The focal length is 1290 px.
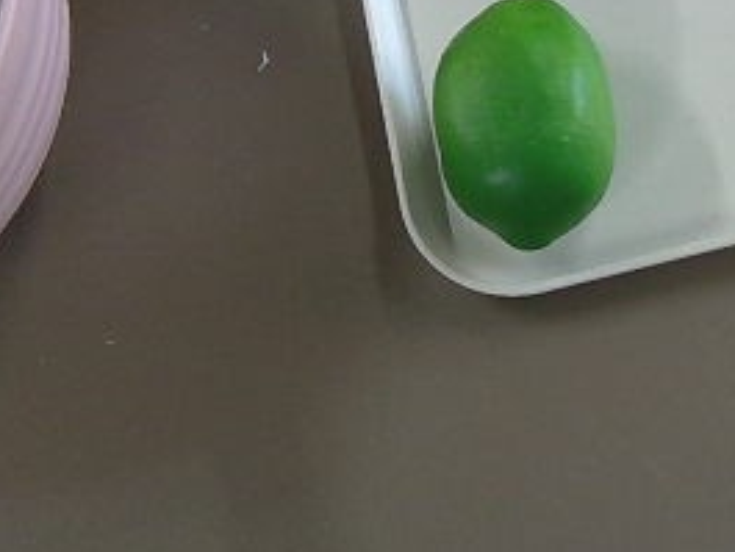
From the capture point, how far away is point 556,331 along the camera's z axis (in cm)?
37.5

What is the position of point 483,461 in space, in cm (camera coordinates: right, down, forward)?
(3.3, 5.3, 37.3)

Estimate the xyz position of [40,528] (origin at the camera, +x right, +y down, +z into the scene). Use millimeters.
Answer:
(-94, 73, 402)

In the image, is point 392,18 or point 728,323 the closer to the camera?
point 728,323

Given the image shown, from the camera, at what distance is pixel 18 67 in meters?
0.337

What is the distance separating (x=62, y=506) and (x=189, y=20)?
0.154 m

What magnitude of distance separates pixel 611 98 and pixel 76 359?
180 millimetres

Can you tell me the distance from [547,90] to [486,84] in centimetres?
1.7

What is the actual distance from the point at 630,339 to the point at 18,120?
17.6cm

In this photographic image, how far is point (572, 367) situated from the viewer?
1.219 ft

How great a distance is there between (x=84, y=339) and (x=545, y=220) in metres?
0.149

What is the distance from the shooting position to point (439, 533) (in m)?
0.372

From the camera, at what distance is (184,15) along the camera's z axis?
0.427 metres

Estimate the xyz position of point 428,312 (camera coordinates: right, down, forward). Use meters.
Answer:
(0.018, 0.011, 0.386)

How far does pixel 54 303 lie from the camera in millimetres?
417

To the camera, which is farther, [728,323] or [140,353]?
[140,353]

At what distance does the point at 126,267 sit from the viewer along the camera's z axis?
0.413 metres

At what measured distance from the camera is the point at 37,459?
16.02 inches

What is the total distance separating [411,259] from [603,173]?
0.069m

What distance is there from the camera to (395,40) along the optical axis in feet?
1.315
